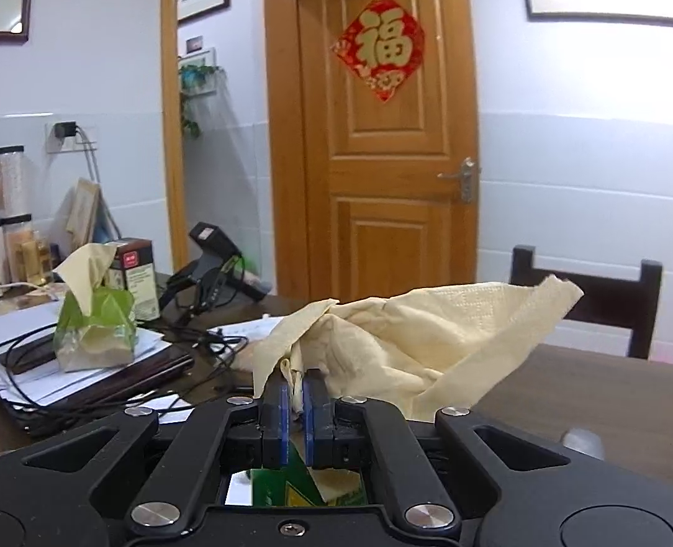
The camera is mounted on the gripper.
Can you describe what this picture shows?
A black gripper holds a pale yellow tissue over a dark table, with a cluttered desk area on the left and a wooden door behind.

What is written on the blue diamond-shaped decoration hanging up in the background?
The decoration is red, not blue; it says 福.

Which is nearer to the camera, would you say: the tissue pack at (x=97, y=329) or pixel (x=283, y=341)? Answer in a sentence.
Out of the tissue pack at (x=97, y=329) and pixel (x=283, y=341), closest to the camera is pixel (x=283, y=341).

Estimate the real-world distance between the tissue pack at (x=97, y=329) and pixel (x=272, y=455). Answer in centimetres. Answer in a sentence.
A straight line from the tissue pack at (x=97, y=329) to pixel (x=272, y=455) would be 47.6 centimeters long.

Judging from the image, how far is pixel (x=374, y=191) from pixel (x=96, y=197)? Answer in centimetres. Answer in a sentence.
A string stretched from pixel (x=374, y=191) to pixel (x=96, y=197) would measure 126.3 centimeters.

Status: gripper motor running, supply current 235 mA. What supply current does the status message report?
The reported supply current is 235 mA.

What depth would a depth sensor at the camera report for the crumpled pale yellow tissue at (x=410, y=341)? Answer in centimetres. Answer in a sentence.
Judging by eye, the crumpled pale yellow tissue at (x=410, y=341) is 14.6 centimeters from the camera.

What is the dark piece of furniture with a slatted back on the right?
A chair

